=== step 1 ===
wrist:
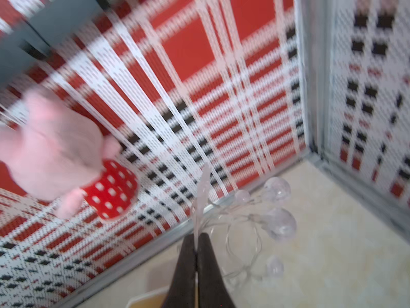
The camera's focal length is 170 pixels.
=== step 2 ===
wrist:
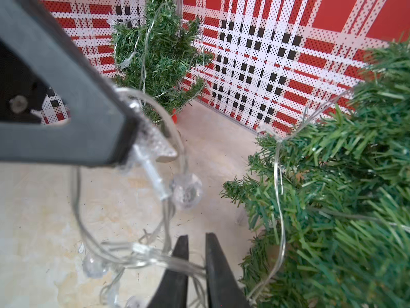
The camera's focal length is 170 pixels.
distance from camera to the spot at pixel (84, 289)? roughly 244 mm
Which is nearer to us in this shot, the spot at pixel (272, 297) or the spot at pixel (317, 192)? the spot at pixel (272, 297)
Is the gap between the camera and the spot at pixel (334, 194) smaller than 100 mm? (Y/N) N
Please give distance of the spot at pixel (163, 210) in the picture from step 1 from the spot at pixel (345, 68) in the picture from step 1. roughly 503 mm
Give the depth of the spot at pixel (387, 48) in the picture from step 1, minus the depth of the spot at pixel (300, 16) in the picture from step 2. -205 mm
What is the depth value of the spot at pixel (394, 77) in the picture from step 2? roughly 148 mm
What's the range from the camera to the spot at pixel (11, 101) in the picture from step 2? roughly 67 mm
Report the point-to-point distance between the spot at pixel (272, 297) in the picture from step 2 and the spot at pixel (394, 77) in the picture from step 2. roughly 193 mm
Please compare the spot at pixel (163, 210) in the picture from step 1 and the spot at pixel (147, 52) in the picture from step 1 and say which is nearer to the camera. the spot at pixel (147, 52) in the picture from step 1
